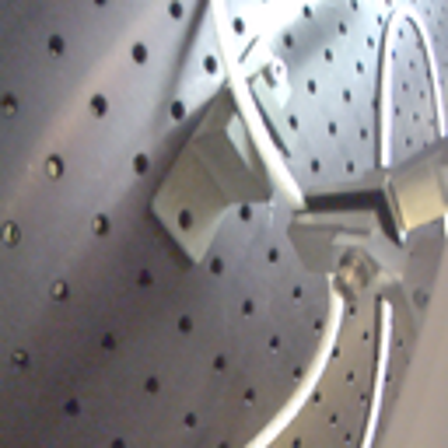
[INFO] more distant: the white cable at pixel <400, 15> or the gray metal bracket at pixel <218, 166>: white cable
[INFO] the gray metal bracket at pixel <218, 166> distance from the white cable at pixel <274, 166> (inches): 1.0
